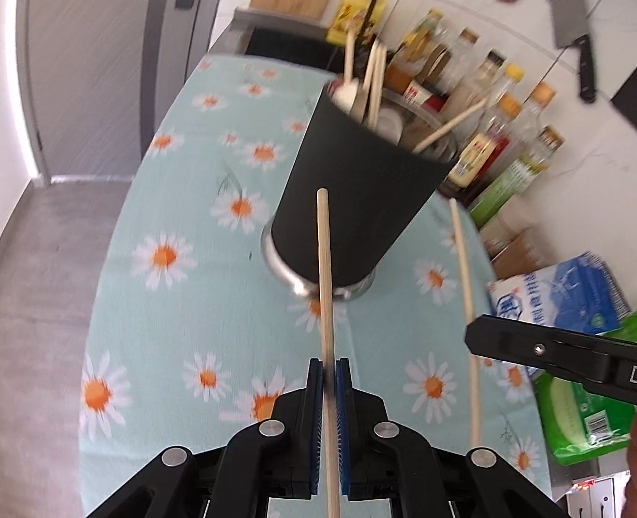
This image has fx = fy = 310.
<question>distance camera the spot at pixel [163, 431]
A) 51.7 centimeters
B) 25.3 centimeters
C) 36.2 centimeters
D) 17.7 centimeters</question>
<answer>D)</answer>
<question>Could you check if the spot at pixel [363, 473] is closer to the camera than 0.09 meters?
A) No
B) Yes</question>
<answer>B)</answer>
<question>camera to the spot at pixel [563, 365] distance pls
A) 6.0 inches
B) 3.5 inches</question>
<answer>B)</answer>
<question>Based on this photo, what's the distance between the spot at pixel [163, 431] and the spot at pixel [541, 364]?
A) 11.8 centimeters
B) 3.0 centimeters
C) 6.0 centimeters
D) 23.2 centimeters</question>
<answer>D)</answer>
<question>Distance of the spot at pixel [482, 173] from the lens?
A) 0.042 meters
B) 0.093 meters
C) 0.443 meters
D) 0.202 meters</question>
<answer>C)</answer>
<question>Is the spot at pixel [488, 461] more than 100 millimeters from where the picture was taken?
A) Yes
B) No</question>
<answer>B)</answer>
